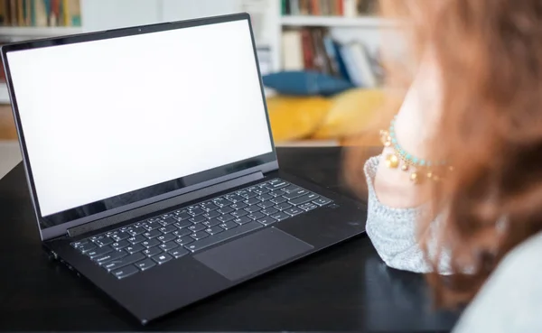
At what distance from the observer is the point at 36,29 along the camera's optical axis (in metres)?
3.14

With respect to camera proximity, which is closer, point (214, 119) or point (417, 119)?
point (417, 119)

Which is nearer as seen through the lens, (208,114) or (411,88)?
(411,88)

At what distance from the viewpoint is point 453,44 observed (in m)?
0.59

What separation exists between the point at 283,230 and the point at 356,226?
107 millimetres

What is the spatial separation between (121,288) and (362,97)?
1.96 meters

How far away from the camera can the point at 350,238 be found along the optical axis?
2.79 feet

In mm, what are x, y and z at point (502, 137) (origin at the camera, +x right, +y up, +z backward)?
(225, 28, -597)

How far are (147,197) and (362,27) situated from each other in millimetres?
2266

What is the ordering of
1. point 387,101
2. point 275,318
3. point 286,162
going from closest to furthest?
point 275,318, point 387,101, point 286,162

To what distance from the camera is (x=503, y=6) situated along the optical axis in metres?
0.56

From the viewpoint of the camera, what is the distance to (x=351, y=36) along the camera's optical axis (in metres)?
3.02

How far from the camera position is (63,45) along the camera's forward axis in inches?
34.9

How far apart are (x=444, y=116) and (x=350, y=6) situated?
93.9 inches

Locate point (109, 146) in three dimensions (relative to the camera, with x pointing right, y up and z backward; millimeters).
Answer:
(-244, 30, -929)

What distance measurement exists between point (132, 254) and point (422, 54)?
43 cm

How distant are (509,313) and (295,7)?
254cm

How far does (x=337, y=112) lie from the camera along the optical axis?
8.01 feet

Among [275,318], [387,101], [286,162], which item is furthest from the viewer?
[286,162]

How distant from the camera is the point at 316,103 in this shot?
2559 mm

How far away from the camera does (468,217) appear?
25.9 inches

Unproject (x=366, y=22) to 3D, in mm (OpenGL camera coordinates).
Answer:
(450, 682, -2896)

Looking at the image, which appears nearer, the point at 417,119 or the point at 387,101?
the point at 417,119
